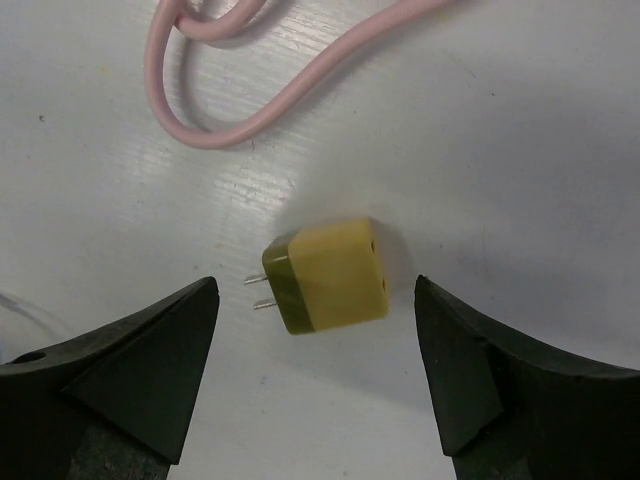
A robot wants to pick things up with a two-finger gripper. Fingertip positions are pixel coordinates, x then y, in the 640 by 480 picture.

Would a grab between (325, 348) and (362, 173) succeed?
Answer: Yes

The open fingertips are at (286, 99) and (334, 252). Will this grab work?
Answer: No

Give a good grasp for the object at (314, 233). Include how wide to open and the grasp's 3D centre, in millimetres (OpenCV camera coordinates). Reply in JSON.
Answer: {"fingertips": [[266, 281], [408, 249]], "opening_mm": 67, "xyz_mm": [3, 13, 175]}

